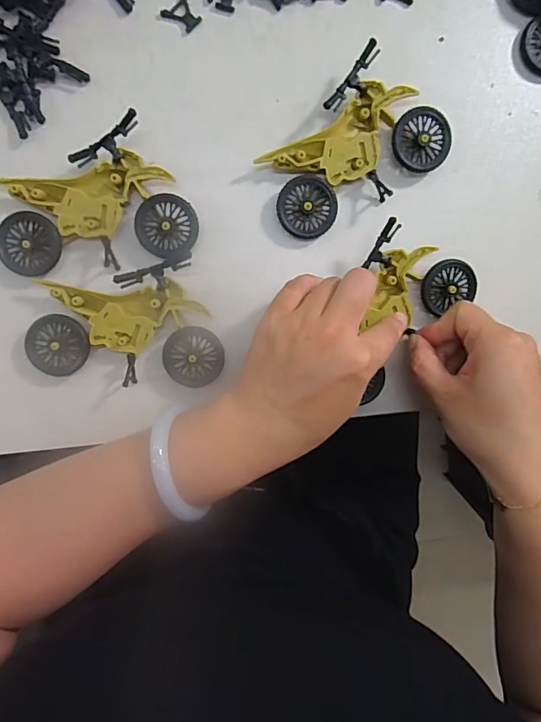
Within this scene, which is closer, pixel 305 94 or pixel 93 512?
pixel 93 512

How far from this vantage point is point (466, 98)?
11.42 inches

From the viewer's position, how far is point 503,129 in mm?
297

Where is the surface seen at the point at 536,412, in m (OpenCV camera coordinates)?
(0.149, 0.029, 0.259)

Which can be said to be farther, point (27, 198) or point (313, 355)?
point (27, 198)

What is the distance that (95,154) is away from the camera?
0.898ft

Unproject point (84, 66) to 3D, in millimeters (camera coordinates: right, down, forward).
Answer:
(-113, -178, 276)

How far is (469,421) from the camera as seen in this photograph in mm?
263

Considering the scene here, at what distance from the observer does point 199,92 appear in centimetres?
28.5

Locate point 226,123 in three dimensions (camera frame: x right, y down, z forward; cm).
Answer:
(-2.8, -15.1, 28.9)

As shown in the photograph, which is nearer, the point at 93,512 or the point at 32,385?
the point at 93,512

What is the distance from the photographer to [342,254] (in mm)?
304

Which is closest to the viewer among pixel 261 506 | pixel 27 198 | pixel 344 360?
pixel 344 360

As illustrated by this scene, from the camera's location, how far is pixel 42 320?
28.9 cm

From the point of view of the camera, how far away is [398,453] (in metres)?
0.53

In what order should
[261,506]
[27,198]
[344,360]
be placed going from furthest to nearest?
[261,506], [27,198], [344,360]

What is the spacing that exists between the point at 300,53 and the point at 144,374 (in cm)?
22.8

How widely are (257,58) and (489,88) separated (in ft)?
0.50

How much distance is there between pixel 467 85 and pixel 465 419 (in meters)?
0.21

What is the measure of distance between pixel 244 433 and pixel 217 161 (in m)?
0.17

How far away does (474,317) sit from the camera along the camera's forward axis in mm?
265

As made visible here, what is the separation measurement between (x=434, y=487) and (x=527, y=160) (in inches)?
14.69

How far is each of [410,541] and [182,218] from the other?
0.42m
